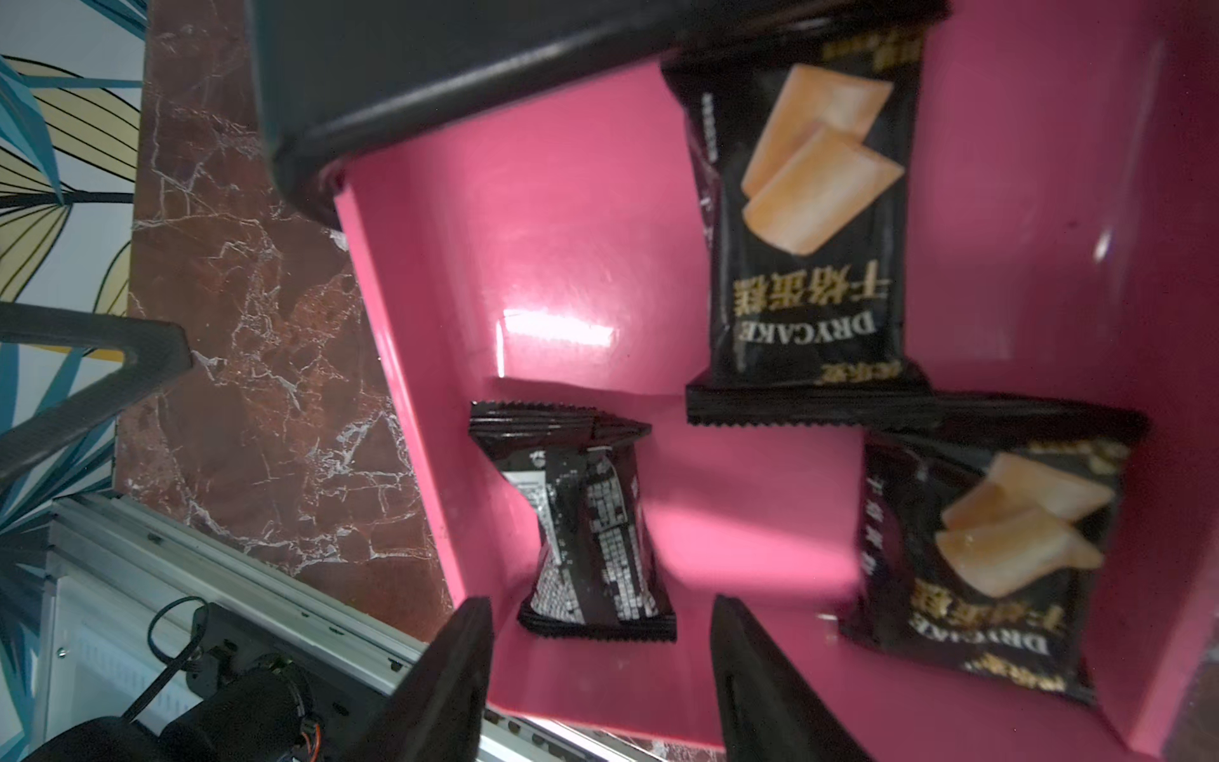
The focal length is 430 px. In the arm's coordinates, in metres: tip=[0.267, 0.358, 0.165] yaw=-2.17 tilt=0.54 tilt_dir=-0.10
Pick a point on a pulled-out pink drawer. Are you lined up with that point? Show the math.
Pulled-out pink drawer: pixel (561, 263)
Spot straight below the gripper: (631, 560)
Gap right in the image: about -0.017 m
Gap up in the image: about 0.079 m
Image right, in the arm's axes = (cos(yaw), sin(yaw)) = (cos(-2.17), sin(-2.17)) = (-0.564, -0.826)
Image up, in the arm's axes = (-sin(yaw), cos(yaw)) = (0.826, -0.564)
Move = gap right * image right + gap up * image up = -0.017 * (-0.564, -0.826) + 0.079 * (0.826, -0.564) = (0.075, -0.031) m
Goal = tip + move = (0.267, 0.358) + (0.075, -0.031) = (0.342, 0.327) m
Distance to move = sqrt(0.075^2 + (-0.031)^2) = 0.081 m
Lined up (within 0.02 m)? 0.081 >= 0.02, so no
